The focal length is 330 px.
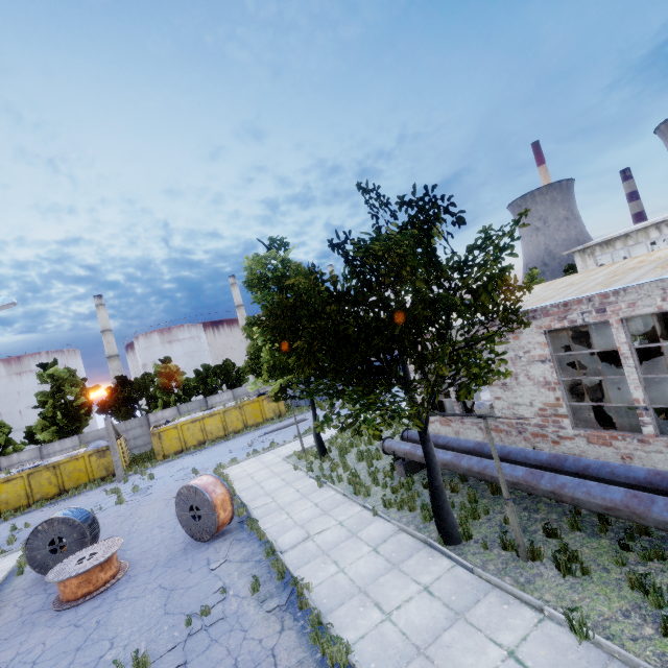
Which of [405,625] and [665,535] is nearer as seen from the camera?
[405,625]

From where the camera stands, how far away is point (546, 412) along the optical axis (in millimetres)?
10734

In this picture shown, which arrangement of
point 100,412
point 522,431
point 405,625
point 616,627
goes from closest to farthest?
point 616,627
point 405,625
point 522,431
point 100,412

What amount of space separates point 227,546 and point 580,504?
10.1 meters

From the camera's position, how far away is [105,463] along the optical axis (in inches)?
1038

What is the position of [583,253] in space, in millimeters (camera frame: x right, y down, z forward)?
(21061, -6815, 28141)

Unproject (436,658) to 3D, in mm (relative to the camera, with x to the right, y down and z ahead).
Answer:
(1721, 5424, 5590)

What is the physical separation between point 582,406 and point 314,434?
12293 mm

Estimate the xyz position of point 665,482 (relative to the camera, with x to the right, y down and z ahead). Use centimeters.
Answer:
(652, 293, 657)

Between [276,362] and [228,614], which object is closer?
[228,614]

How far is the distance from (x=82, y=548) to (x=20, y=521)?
14.1m

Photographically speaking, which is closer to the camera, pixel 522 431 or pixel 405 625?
pixel 405 625

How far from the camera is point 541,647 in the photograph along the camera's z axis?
209 inches

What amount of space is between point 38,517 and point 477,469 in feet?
87.3

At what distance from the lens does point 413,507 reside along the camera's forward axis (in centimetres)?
1016

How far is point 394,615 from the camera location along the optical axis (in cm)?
666

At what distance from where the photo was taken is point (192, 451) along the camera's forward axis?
27.8 metres

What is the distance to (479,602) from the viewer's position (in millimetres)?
6414

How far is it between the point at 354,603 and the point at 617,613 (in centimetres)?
473

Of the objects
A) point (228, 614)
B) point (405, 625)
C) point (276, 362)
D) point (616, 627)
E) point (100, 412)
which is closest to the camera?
point (616, 627)

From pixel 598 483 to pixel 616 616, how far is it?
2278mm

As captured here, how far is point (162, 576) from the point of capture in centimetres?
1034

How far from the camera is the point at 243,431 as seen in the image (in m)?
30.9
